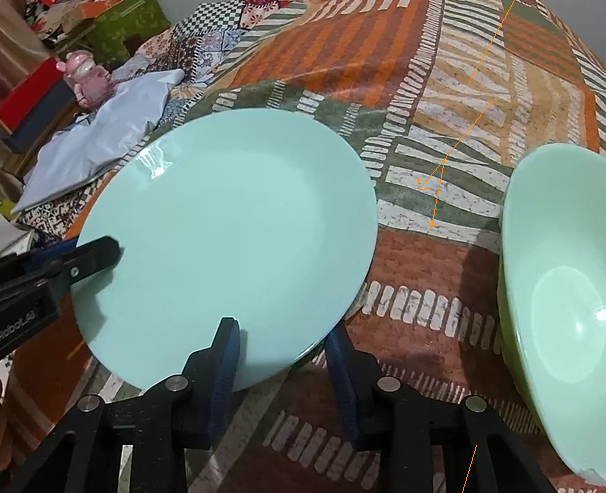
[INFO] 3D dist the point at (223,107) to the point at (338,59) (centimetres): 10.4
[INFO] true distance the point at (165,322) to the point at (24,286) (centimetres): 7.3
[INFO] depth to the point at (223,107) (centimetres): 21.8
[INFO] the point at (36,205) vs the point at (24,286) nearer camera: point at (24,286)
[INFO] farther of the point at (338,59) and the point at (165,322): point at (338,59)
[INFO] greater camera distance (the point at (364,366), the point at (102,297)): point at (102,297)
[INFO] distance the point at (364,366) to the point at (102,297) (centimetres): 14.3
